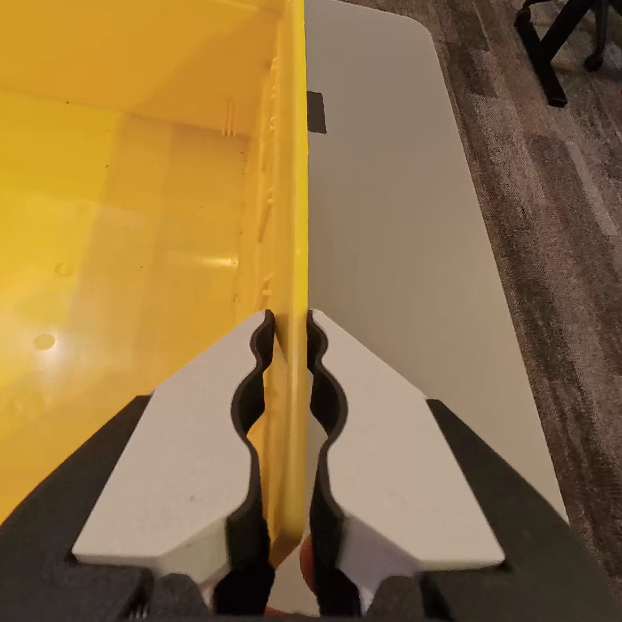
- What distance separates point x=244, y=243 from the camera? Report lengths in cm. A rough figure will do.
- Roughly 24cm
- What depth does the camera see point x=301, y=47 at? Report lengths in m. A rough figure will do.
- Roughly 0.20m
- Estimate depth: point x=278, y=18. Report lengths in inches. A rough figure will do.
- Roughly 10in
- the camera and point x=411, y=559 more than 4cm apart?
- Yes
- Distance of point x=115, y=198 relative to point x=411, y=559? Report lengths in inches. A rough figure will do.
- Roughly 10in
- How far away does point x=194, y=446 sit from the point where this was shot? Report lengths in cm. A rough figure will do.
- Roughly 8cm
